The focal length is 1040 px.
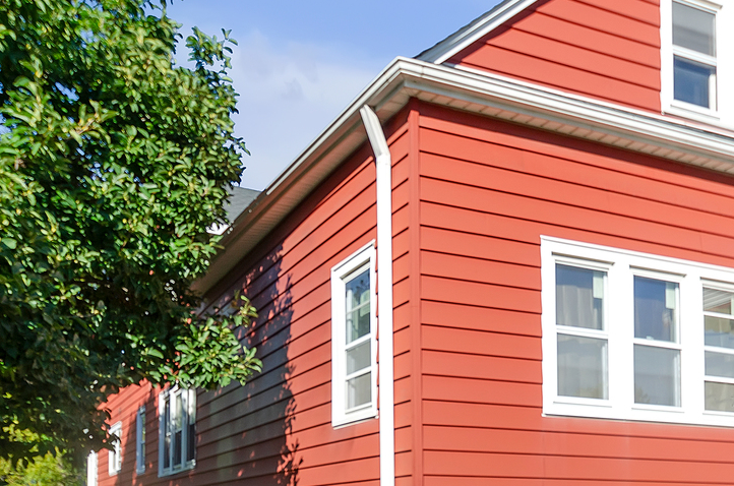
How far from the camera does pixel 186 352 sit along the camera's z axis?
11.4m

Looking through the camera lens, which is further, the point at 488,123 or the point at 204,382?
the point at 204,382

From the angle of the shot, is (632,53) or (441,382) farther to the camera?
(632,53)

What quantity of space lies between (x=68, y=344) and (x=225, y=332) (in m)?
2.41

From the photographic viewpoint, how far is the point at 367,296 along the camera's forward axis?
10.4 metres

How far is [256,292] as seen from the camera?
1366 cm

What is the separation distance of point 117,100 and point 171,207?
1.25 meters

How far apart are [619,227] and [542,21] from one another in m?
2.09

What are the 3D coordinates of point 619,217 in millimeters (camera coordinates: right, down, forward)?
(2424, -245, 9880)

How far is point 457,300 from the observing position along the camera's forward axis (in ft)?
29.1

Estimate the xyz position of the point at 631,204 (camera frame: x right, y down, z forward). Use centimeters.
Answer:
(256, -36, 996)

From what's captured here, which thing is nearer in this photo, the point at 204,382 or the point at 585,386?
the point at 585,386

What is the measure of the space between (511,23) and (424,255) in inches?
99.0

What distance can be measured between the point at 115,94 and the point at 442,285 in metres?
4.44

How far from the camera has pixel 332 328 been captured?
1075 centimetres

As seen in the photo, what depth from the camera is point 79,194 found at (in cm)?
1081

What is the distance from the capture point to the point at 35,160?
9.59 metres

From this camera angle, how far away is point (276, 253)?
12.9 meters

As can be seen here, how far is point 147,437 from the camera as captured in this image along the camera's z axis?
19.9 m

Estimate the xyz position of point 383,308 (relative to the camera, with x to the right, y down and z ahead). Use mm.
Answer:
(154, 581, 9128)

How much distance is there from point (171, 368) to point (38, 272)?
318cm
